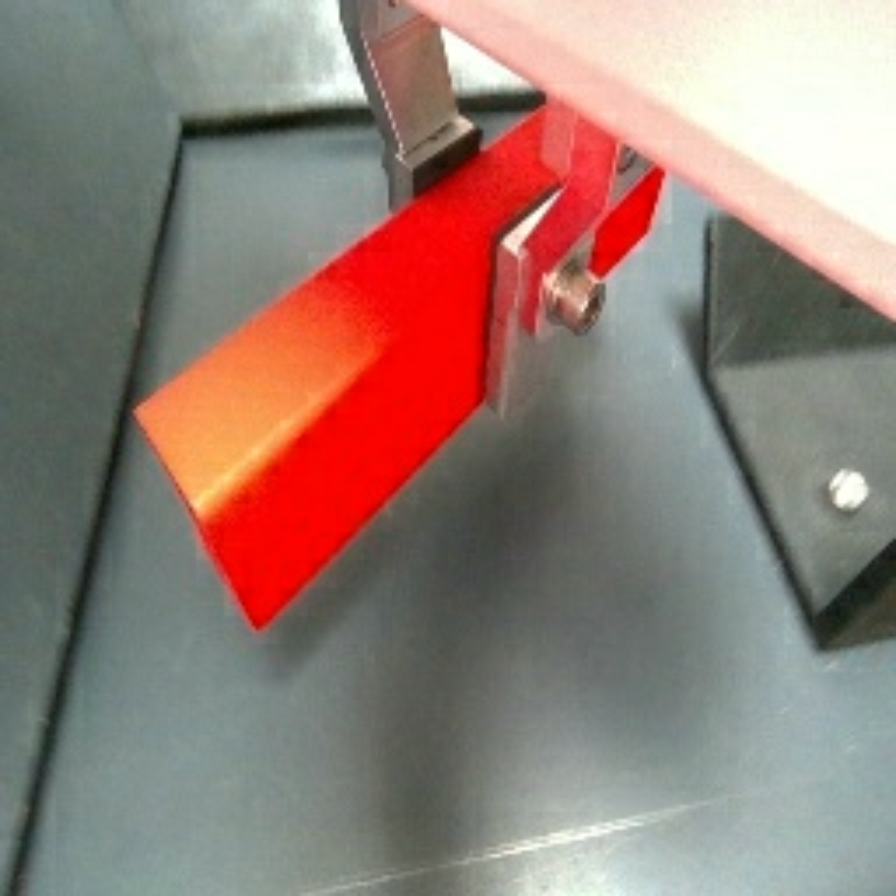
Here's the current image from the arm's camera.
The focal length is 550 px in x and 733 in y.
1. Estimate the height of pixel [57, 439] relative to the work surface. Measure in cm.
1.8cm.
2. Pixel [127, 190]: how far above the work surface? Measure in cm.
1.8cm.
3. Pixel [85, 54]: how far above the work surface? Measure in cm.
3.9cm.
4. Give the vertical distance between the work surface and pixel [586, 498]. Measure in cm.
0.0cm.
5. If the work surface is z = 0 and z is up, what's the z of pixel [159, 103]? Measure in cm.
1.6cm.
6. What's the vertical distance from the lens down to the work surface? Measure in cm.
14.7cm.
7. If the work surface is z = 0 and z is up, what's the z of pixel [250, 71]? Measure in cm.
1.9cm.
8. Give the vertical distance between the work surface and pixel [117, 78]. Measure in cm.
3.0cm.
